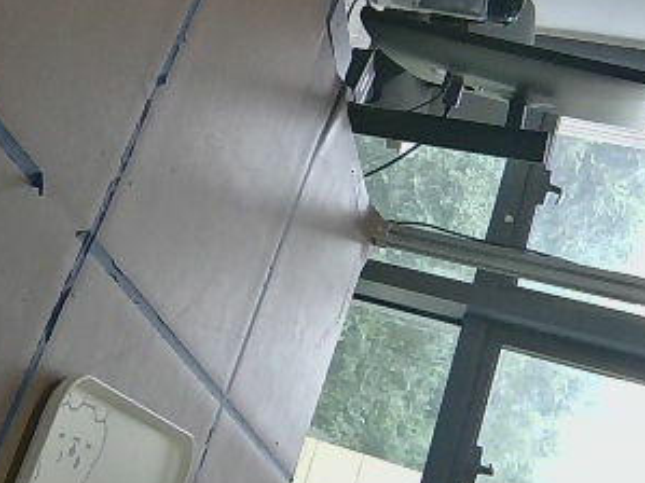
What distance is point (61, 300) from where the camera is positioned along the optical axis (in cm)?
66.6

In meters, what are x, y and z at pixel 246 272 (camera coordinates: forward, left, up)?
(1.018, 0.077, -0.032)

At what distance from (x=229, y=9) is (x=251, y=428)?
0.524 m

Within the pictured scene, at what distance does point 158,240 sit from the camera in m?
0.794

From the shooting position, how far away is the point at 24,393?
0.646m

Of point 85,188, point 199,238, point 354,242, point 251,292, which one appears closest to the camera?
point 85,188

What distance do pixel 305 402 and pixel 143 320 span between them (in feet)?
1.980

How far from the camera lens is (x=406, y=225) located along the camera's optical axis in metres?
1.512

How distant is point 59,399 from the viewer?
2.238 feet

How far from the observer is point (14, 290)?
602 mm

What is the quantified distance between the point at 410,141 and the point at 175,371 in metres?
0.565

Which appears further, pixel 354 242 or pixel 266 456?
pixel 354 242

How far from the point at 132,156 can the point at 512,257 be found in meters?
0.847

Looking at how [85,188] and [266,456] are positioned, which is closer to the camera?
[85,188]

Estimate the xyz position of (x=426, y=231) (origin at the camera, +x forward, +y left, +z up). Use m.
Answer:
(1.493, -0.149, 0.015)

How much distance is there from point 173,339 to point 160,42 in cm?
27.8

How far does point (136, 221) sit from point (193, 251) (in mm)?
129

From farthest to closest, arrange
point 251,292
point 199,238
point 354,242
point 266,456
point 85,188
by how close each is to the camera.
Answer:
point 354,242 → point 266,456 → point 251,292 → point 199,238 → point 85,188

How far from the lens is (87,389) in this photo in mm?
721

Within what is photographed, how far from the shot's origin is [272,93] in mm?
977

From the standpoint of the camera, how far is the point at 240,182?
0.945 metres

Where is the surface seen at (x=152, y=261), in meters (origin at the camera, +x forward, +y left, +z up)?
(0.791, 0.135, -0.017)
